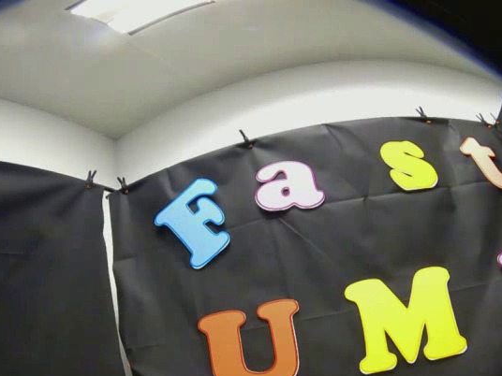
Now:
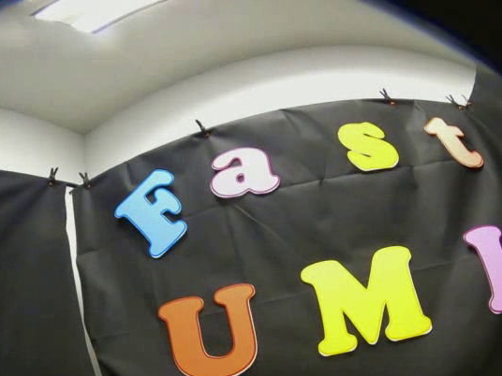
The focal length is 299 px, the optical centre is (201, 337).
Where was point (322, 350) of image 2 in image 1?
[363, 368]
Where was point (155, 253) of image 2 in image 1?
[196, 263]
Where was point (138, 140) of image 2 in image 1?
[175, 148]
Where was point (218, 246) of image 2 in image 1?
[262, 259]
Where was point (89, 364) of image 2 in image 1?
[122, 374]
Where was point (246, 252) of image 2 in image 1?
[290, 266]
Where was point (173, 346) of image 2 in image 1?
[213, 359]
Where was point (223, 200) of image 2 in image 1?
[268, 213]
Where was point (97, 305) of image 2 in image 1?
[134, 313]
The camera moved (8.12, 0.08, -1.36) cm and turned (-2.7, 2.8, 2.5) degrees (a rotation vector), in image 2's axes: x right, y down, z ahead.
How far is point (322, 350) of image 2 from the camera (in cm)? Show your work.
Same point in image 1: (363, 368)
Lens distortion: too large to triangulate
Depth: about 75.9 cm
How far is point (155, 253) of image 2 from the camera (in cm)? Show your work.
Same point in image 1: (196, 263)
Lens distortion: too large to triangulate
Depth: about 97.1 cm
